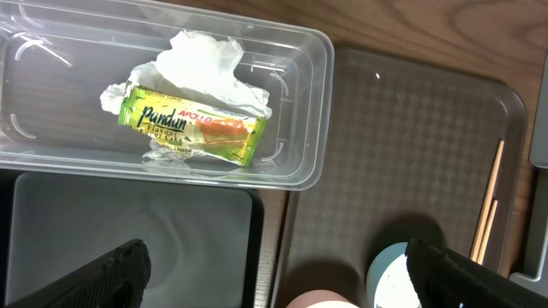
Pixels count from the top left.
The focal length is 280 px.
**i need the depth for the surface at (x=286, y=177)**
24.6 centimetres

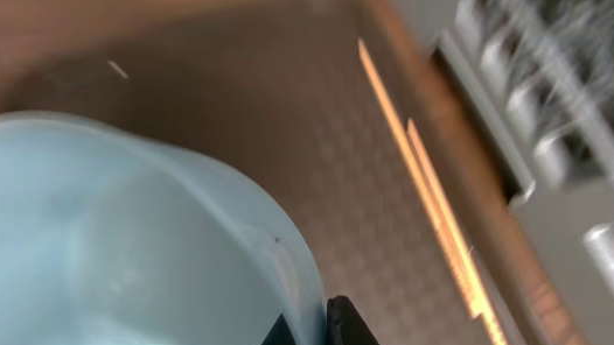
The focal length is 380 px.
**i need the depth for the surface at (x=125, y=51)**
30.1 centimetres

